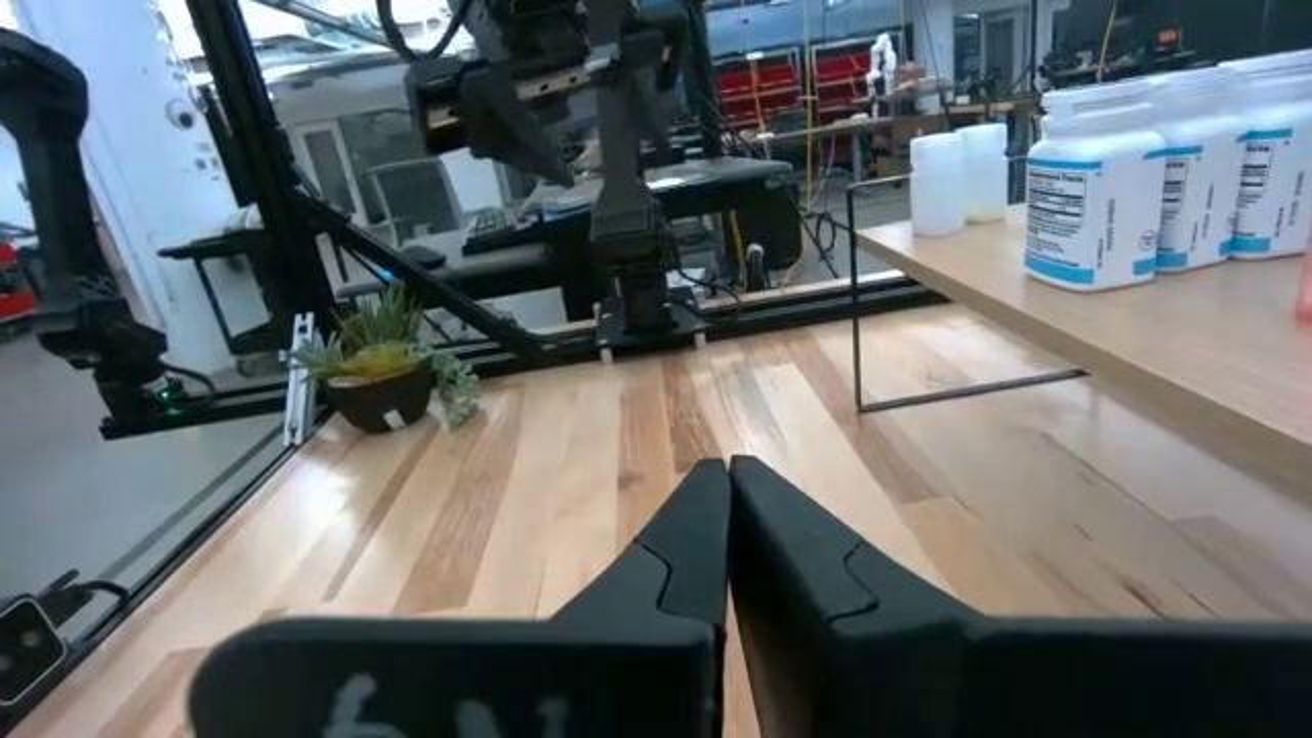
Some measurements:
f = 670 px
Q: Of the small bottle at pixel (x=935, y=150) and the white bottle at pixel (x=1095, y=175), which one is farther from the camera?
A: It's the small bottle.
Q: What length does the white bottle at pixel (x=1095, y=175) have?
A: around 8.7 cm
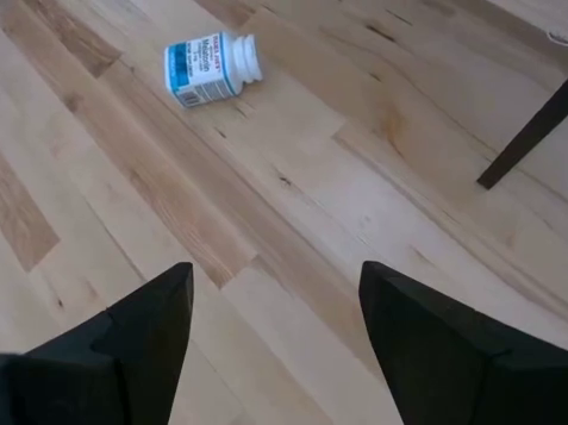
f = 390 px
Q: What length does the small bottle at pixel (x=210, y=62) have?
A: around 8.1 cm
